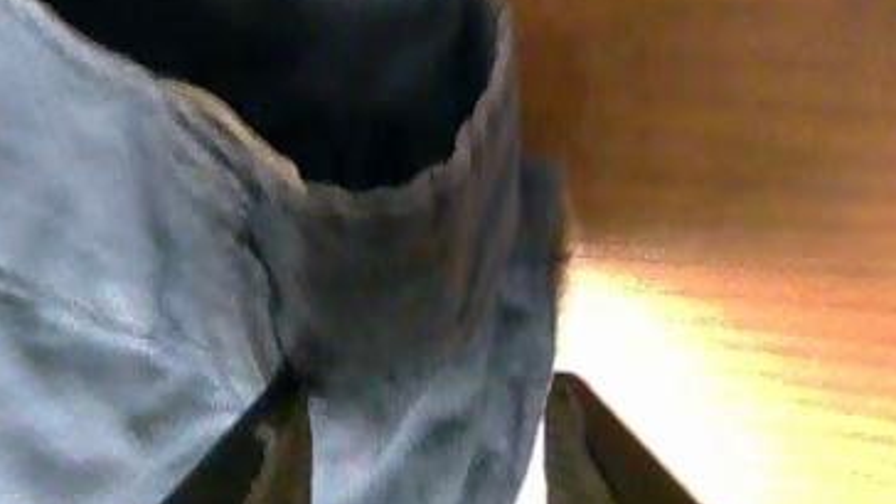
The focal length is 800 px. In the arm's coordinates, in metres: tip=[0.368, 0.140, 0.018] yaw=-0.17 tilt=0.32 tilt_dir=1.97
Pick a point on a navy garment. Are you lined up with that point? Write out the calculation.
Navy garment: pixel (80, 141)
Where the gripper would land: (448, 358)
Error right in the picture ≈ -0.058 m
Error up in the picture ≈ 0.031 m
Picture right, in the arm's axes = (cos(yaw), sin(yaw)) = (cos(-0.17), sin(-0.17)) = (0.986, -0.169)
Picture up, in the arm's axes = (-sin(yaw), cos(yaw)) = (0.169, 0.986)
Move = error right × picture right + error up × picture up = -0.058 × (0.986, -0.169) + 0.031 × (0.169, 0.986) = (-0.052, 0.040) m
Target = tip + move = (0.368, 0.140) + (-0.052, 0.040) = (0.316, 0.180) m
Length of the move = √((-0.052)² + 0.040²) = 0.066 m
Lined up (within 0.02 m)? 0.066 ≥ 0.02, so no
